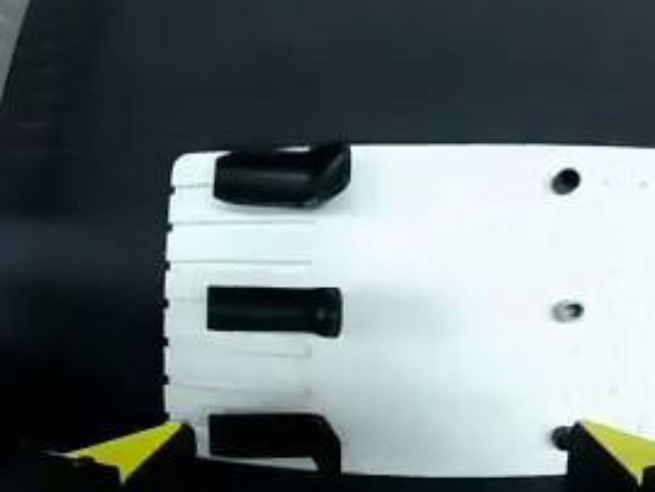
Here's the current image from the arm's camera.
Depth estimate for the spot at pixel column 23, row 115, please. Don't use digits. Thirty-one centimetres
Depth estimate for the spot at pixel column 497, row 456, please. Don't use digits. Twenty-one centimetres
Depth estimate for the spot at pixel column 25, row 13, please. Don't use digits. Thirty-three centimetres
